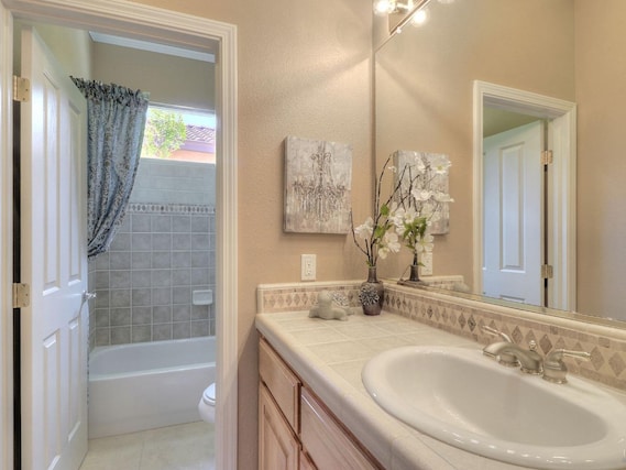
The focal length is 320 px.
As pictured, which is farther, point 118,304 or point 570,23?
point 118,304

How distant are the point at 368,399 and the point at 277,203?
937mm

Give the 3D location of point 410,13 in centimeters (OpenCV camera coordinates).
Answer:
(43, -96, 138)

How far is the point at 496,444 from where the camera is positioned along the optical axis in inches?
17.8

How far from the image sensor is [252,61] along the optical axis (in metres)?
1.36

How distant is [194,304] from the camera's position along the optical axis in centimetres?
291

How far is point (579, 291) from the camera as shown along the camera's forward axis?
2.58ft

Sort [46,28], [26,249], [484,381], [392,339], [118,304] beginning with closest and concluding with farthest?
[484,381] < [392,339] < [26,249] < [46,28] < [118,304]

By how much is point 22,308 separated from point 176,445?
1.31 meters

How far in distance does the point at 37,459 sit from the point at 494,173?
2033 millimetres

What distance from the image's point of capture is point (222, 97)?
1.30 m

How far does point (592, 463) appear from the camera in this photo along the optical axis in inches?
16.3

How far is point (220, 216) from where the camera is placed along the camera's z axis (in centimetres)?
129

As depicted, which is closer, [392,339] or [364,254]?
[392,339]

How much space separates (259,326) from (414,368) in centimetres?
66

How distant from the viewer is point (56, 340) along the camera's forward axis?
1434 millimetres

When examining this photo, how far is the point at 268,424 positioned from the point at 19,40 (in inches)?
74.4

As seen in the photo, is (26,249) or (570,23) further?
(26,249)

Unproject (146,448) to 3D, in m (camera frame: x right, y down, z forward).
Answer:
(-1.02, 1.31, 1.93)

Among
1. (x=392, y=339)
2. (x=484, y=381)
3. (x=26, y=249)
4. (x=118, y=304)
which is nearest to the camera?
(x=484, y=381)

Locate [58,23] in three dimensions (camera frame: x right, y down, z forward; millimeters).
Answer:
(-970, -806, 1189)

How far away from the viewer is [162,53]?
2529mm

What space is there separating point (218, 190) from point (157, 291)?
1.91 metres
